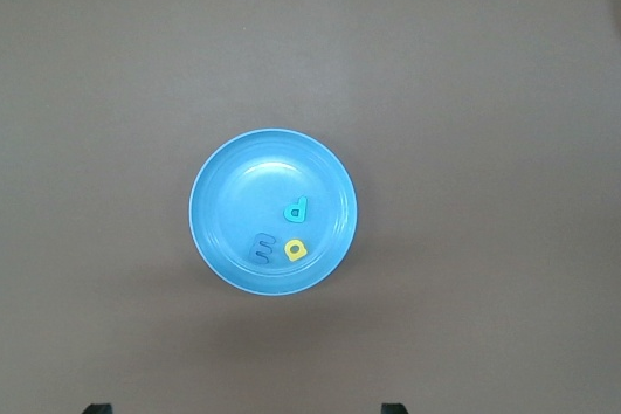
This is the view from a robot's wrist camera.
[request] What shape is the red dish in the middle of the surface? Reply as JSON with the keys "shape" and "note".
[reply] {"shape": "round", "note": "The dish is blue, not red."}
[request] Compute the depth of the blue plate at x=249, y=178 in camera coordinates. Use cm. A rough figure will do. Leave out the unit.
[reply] 55
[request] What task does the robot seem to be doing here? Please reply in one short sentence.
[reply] It seems to be picking up or placing small letter-shaped pieces, though no piece is being held in view.
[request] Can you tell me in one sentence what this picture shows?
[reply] Seen from above, a round blue plate holding three small letter-shaped pieces sits on a plain brownish-grey surface, with two dark tips just visible at the bottom edge.
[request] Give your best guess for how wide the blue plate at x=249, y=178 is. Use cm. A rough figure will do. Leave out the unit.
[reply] 20
